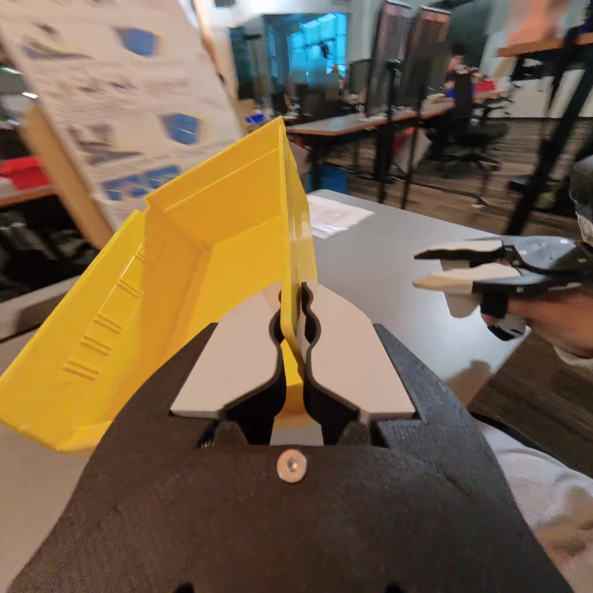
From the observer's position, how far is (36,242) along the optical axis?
1.720 m

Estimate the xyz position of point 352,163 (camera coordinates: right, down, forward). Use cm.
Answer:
(90.4, -212.7, 398.9)

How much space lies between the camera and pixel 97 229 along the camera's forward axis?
39.3 cm

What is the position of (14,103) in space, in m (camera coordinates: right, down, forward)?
(-3.177, -2.171, 2.804)

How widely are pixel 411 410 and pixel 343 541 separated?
34 millimetres

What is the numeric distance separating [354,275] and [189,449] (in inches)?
19.16

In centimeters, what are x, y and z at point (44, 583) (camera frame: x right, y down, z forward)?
(-3.9, 4.5, 3.9)

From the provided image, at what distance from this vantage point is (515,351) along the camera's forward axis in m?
1.158

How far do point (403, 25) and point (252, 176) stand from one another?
118.4 cm

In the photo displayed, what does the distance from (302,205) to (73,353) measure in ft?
0.744

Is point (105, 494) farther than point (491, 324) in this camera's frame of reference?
No

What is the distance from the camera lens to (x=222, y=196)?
315mm

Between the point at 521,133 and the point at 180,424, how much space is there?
6456mm

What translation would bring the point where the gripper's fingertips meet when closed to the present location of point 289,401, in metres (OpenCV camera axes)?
(-0.002, 0.067, -0.008)

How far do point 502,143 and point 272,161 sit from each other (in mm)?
5474

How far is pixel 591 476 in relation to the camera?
791mm

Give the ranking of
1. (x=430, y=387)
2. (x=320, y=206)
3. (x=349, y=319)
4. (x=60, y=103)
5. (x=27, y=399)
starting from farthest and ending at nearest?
(x=320, y=206)
(x=60, y=103)
(x=27, y=399)
(x=349, y=319)
(x=430, y=387)

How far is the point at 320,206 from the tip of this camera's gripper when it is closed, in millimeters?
747

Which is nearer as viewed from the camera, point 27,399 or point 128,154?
point 27,399

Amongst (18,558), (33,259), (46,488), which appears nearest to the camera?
(18,558)

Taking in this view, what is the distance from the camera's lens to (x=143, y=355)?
242mm

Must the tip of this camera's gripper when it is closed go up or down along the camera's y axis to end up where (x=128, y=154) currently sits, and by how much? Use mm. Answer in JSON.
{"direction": "up", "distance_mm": 221}

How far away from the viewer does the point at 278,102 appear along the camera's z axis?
4.668m

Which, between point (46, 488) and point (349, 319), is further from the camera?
point (46, 488)

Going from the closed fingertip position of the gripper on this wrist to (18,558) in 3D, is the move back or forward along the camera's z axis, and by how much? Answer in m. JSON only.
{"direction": "forward", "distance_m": 0.086}

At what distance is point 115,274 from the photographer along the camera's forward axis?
9.70 inches

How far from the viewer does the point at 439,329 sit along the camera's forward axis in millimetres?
385
